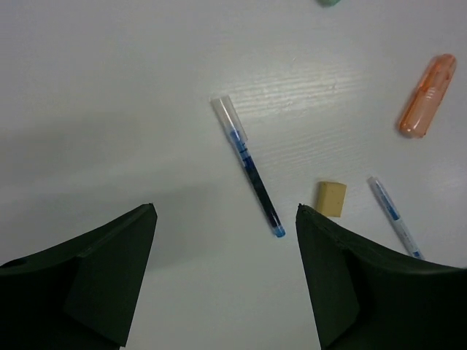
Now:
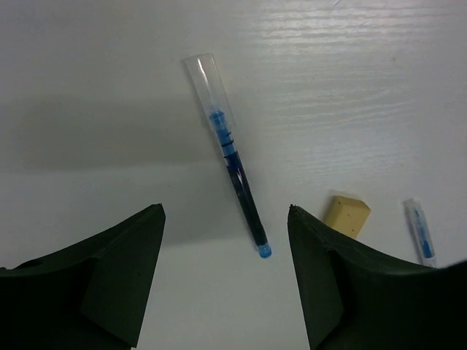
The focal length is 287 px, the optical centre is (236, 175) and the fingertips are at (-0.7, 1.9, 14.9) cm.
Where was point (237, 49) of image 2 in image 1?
[241, 91]
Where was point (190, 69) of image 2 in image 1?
[215, 106]
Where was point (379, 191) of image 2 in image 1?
[348, 173]
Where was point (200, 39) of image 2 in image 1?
[219, 87]
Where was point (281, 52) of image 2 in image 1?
[268, 90]
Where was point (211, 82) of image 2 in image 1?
[229, 112]
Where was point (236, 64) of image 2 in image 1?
[243, 100]
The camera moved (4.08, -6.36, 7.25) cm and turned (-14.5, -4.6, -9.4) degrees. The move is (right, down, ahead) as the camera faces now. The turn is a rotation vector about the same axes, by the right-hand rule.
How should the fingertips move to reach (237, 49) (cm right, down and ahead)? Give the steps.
In image 1: (241, 91)
Lens distortion: small
With the camera's turn undone = (241, 91) rotated by (14.5, 4.6, 9.4) degrees = (288, 8)
Shift in x = 288 - 237 = 51 px
Pixels from centre = 288 - 236 = 52 px
Depth = (focal length * move right - pixels from centre * move ahead) / shift = (287 * 4.08 - 52 * 7.25) / 51 = (1170.96 - 377) / 51 = 793.96 / 51 = 15.6 cm
Right of the camera = (x - centre x) * depth / focal length = (237 - 236) * 15.6 / 287 = 0.1 cm
Down from the camera = (y - centre y) * depth / focal length = (49 - 175) * 15.6 / 287 = -6.8 cm
Offset = (right, down, depth) - fingertips = (0.1, -6.8, 15.6) - (-0.7, 1.9, 14.9) = (0.8, -8.7, 0.7) cm
Between the fingers? no
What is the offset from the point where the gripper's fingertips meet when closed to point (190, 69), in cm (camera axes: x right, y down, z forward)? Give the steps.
In image 1: (215, 106)
Lens distortion: small
With the camera's turn undone = (215, 106) rotated by (14.5, 4.6, 9.4) degrees = (256, 22)
Shift in x = 256 - 190 = 66 px
Pixels from centre = 256 - 236 = 20 px
Depth = (focal length * move right - pixels from centre * move ahead) / shift = (287 * 4.08 - 20 * 7.25) / 66 = (1170.96 - 145) / 66 = 1025.96 / 66 = 15.5 cm
Right of the camera = (x - centre x) * depth / focal length = (190 - 236) * 15.5 / 287 = -2.5 cm
Down from the camera = (y - centre y) * depth / focal length = (69 - 175) * 15.5 / 287 = -5.7 cm
Offset = (right, down, depth) - fingertips = (-2.5, -5.7, 15.5) - (-0.7, 1.9, 14.9) = (-1.8, -7.6, 0.6) cm
Between the fingers? no
